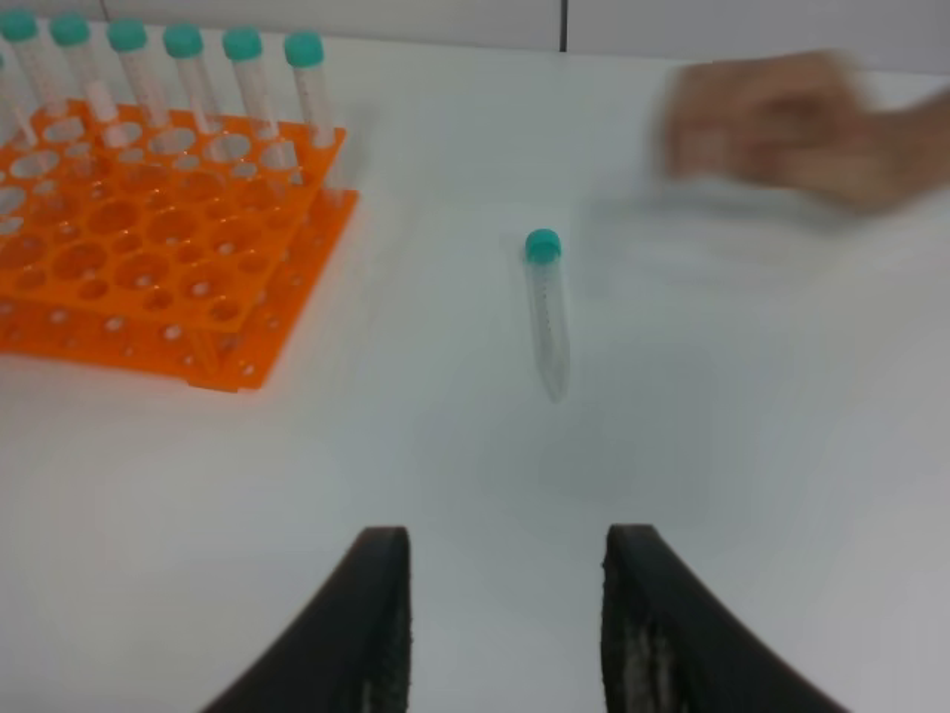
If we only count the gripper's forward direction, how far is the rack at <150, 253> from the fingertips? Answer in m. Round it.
That'd be 0.37 m.
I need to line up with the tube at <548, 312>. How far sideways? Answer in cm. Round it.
5 cm to the right, roughly.
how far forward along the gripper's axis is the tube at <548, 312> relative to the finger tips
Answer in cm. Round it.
Something like 37 cm.
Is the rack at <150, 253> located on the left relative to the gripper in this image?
yes
